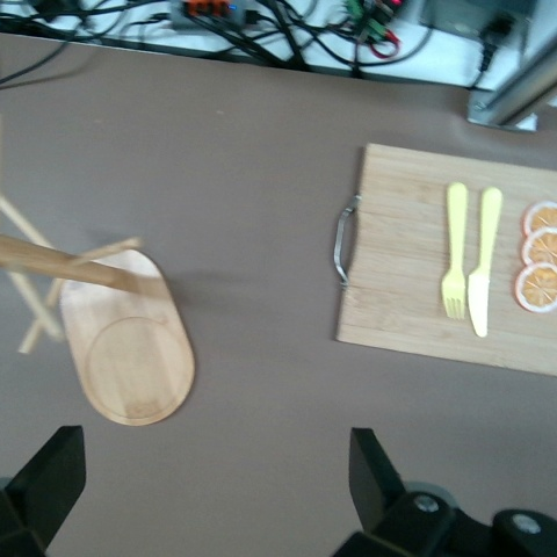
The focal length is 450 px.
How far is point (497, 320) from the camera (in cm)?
51.5
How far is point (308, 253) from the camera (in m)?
0.545
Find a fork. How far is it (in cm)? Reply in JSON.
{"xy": [454, 281], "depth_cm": 51.4}
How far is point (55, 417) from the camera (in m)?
0.543
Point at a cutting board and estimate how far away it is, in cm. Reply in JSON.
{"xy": [392, 302], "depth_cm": 52.2}
